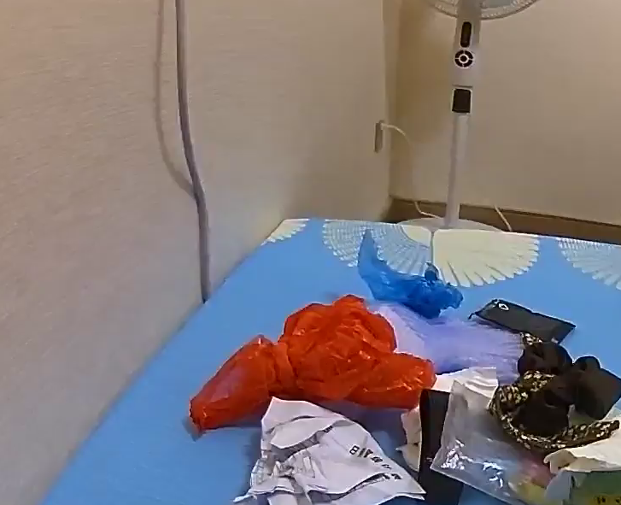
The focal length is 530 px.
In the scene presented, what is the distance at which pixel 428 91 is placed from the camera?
1.565m

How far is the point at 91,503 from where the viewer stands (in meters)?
0.268

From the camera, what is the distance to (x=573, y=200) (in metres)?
1.564

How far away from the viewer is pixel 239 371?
0.331 m

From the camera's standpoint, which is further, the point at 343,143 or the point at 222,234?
the point at 343,143

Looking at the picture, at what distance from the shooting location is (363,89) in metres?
1.164

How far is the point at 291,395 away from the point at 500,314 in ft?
0.714

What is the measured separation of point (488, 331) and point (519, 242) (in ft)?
0.783

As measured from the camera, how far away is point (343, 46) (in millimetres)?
931

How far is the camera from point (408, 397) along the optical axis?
313 millimetres

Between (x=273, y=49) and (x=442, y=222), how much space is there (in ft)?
3.428

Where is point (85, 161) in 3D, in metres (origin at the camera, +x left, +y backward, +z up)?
(0.150, -0.323, 0.066)

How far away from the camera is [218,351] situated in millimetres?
411

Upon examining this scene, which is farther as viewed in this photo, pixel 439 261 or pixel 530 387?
pixel 439 261

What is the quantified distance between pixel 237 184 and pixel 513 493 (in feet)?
1.382

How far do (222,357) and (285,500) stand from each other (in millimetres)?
182

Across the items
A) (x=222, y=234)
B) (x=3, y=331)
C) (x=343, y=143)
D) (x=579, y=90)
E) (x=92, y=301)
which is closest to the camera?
(x=3, y=331)

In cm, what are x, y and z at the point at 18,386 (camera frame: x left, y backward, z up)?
(17.4, -26.5, -6.3)

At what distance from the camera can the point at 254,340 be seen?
339 mm

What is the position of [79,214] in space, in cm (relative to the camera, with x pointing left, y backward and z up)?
(15.2, -32.2, 3.1)

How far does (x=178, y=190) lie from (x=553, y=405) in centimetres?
34.4

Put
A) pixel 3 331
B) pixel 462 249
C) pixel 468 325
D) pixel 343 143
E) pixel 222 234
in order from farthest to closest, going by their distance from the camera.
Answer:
1. pixel 343 143
2. pixel 462 249
3. pixel 222 234
4. pixel 468 325
5. pixel 3 331

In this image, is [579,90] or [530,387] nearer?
[530,387]
